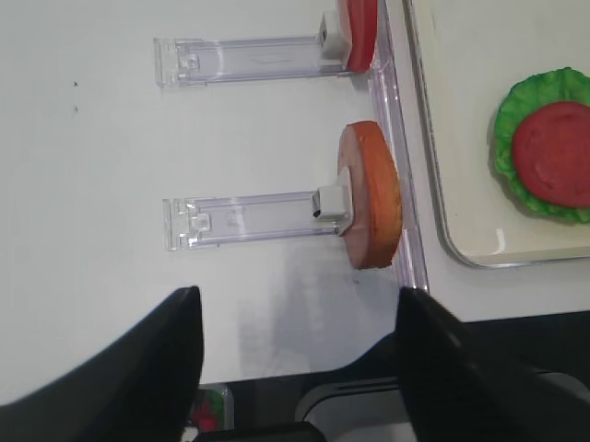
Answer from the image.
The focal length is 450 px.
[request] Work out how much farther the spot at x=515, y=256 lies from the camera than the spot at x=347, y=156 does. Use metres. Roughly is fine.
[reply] 0.05 m
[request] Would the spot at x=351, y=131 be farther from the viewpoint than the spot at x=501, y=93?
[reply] No
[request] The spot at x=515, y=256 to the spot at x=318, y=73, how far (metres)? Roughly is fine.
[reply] 0.21 m
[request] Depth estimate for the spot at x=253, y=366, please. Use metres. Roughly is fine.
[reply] 0.31 m
